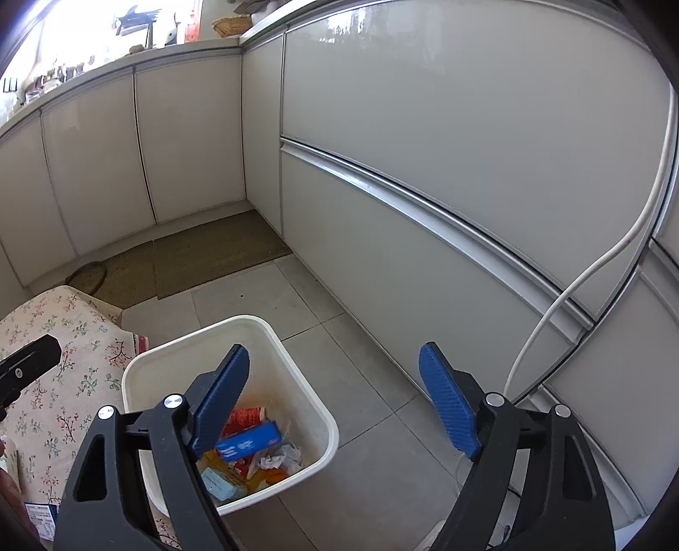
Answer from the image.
### Work out how far the grey floor tiles near <361, 365> is from point <443, 256>. Round it. Reply in plain English.
Going straight from the grey floor tiles near <361, 365> to point <443, 256> covers 37 cm.

### Is point <399, 118> set back farther from the camera than the grey floor tiles near <361, 365>? (yes/no)
no

### how much farther is point <169, 85> compared to point <267, 361>
Round it. Reply in plain English.
Point <169, 85> is farther from the camera than point <267, 361> by 21 cm.

### Quick one: depth of point <328, 413>? Round it. Reply in plain English.
Relative to the camera, point <328, 413> sits at a depth of 25 cm.

### For this image, determine the depth of point <443, 256>. Round it. Reply in plain English.
The depth of point <443, 256> is 33 cm.

### Depth to point <472, 325>, please. Round it. Reply in plain English.
From the lens, point <472, 325> is about 31 cm away.

### Camera distance of point <225, 492>? Round it. Reply in plain English.
The distance from the camera to point <225, 492> is 26 cm.

### Estimate the true distance between point <472, 325> and point <169, 85>. Round it. Reply in plain English.
The vector from point <472, 325> to point <169, 85> has a length of 109 cm.

